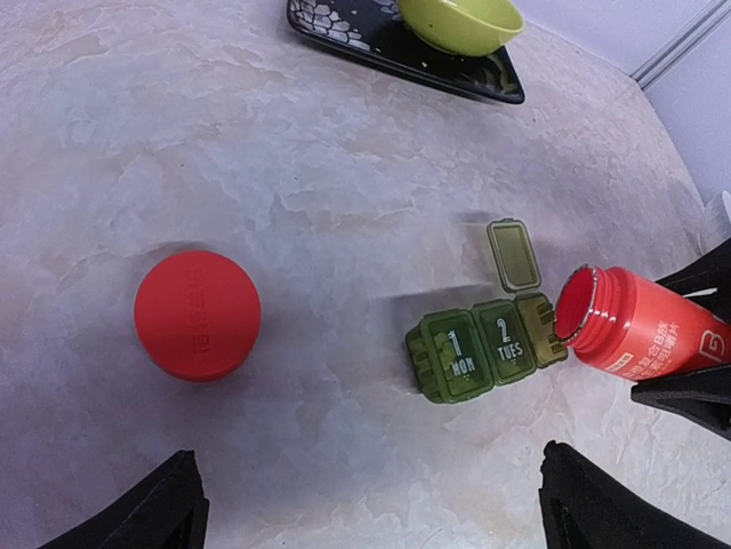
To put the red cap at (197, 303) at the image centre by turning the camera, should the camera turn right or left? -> left
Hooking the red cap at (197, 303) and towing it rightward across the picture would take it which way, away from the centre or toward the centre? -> toward the centre
